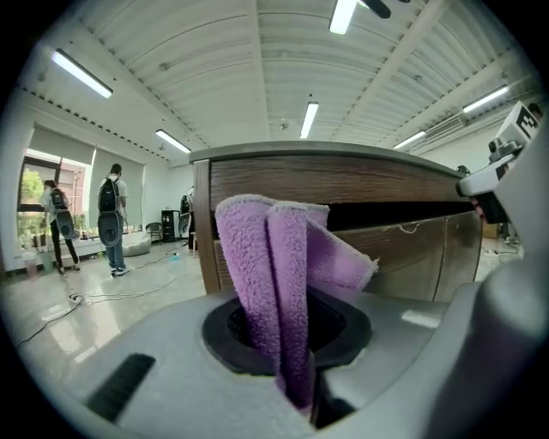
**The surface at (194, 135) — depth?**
266 cm

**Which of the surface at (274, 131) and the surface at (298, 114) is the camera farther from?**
the surface at (274, 131)

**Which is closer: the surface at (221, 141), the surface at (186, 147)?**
the surface at (186, 147)

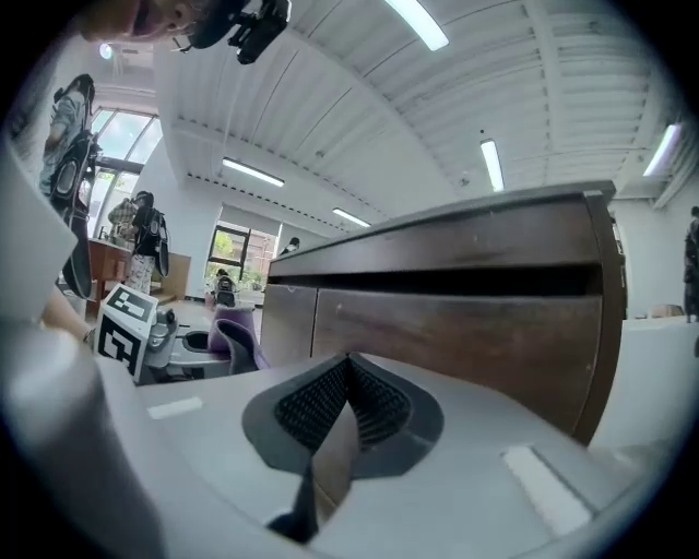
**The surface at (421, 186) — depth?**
290 cm

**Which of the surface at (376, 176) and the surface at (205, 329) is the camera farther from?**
the surface at (376, 176)

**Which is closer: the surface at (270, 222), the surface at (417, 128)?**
the surface at (417, 128)

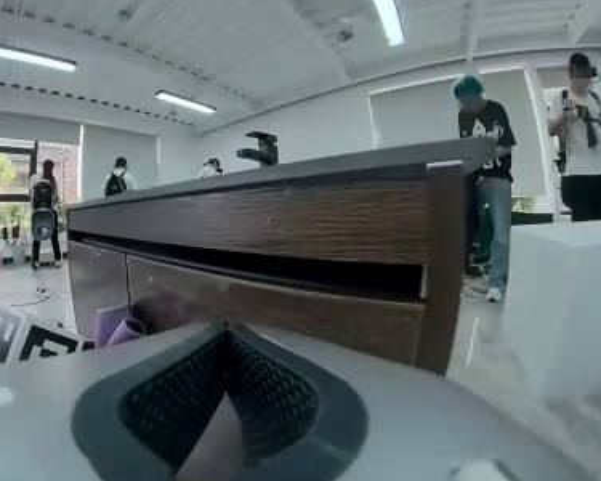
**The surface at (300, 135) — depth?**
421 cm

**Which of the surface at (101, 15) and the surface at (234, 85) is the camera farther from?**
the surface at (234, 85)

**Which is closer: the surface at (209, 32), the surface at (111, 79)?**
the surface at (209, 32)

